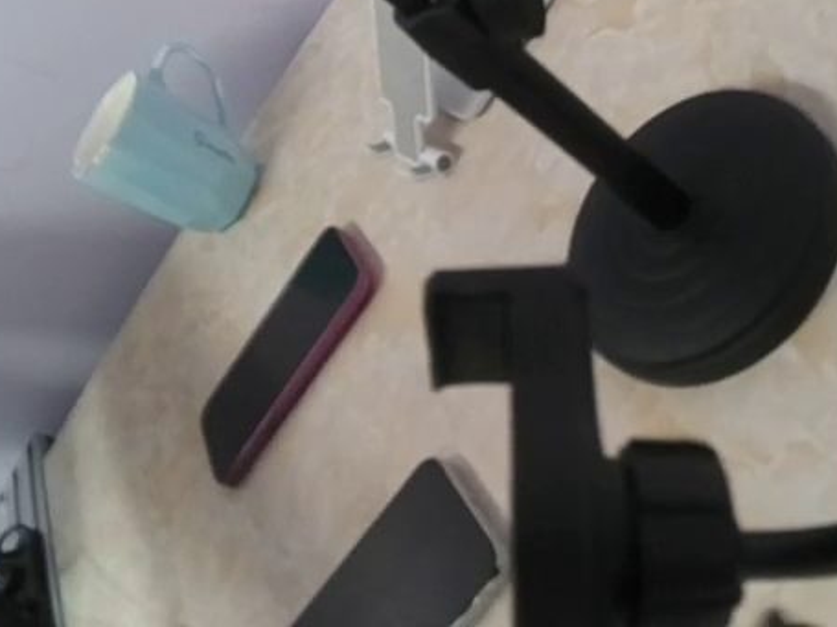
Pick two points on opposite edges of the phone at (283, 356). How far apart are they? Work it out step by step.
Physical size ≈ 15.0 cm
Opposite edges: (211, 463), (361, 243)
Size in pixels = √((361 − 211)² + (463 − 243)²) = 266 px
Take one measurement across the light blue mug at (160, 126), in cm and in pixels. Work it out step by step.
Physical size ≈ 12.4 cm
Opposite edges: (104, 98), (258, 176)
Size in pixels = √((258 − 104)² + (176 − 98)²) = 173 px
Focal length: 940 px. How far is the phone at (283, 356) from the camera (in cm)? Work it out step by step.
Distance = focal length × physical size / size in pixels = 940 × 15.0 / 266 = 53.0 cm
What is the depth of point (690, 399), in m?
0.308
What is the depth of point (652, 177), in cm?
30.4
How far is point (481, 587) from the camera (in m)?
0.323
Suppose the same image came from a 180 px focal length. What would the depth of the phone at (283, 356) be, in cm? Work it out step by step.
Distance = focal length × physical size / size in pixels = 180 × 15.0 / 266 = 10.2 cm
